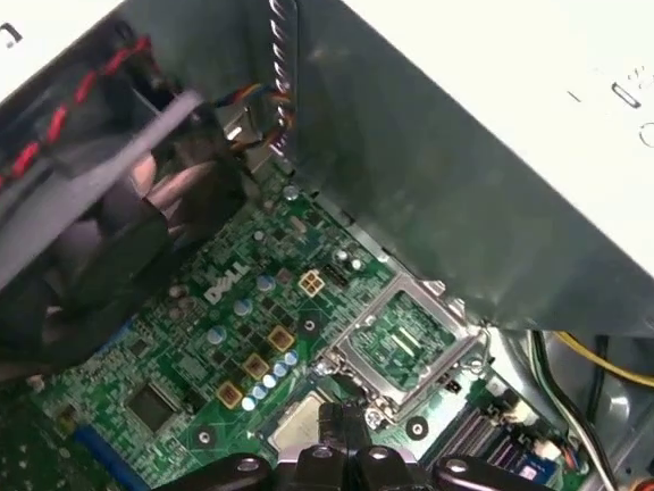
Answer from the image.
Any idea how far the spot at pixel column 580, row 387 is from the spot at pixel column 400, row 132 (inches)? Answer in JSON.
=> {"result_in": 7.8}
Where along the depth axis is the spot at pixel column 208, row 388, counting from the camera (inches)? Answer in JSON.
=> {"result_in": 8.8}
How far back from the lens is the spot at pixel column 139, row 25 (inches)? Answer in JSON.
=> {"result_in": 4.2}
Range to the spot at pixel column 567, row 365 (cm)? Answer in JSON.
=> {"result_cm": 24.9}
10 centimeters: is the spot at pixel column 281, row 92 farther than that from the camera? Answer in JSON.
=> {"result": true}
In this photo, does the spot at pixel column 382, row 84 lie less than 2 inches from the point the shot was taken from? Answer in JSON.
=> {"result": false}
